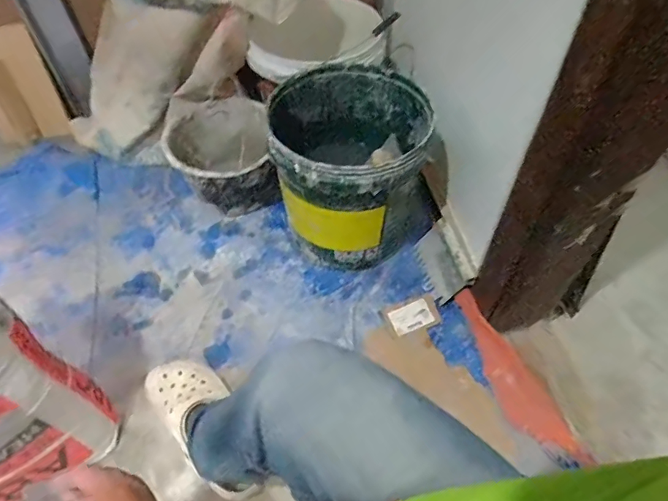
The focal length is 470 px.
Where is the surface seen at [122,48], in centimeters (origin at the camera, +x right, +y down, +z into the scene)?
(-49.0, -46.7, 108.6)

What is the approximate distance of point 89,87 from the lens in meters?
1.272

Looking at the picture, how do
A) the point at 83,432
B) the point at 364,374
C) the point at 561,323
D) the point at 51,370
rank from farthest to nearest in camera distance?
the point at 561,323 > the point at 83,432 > the point at 51,370 > the point at 364,374

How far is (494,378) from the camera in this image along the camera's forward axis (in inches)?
34.83

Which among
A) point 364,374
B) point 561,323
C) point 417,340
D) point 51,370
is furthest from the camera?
point 561,323

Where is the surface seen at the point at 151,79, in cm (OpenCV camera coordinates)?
(-41.5, -38.8, 106.4)

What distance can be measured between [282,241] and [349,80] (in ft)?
1.240

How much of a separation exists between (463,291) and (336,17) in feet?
2.568

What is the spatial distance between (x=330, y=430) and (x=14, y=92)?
1.311 metres

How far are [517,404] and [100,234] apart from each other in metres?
0.982

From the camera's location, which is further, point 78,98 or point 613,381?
point 78,98

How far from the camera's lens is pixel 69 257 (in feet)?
3.580

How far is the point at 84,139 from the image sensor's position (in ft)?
4.380

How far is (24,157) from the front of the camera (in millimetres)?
1259

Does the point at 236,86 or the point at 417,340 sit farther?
the point at 236,86

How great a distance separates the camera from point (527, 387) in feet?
2.816

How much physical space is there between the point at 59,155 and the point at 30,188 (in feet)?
0.383

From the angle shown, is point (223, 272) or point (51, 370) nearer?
point (51, 370)

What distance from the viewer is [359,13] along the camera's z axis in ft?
3.911

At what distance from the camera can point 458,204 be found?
3.255 feet

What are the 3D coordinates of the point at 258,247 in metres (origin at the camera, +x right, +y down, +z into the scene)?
(-0.166, -0.007, 1.029)

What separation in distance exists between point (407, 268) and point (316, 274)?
197 millimetres

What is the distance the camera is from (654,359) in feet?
3.136
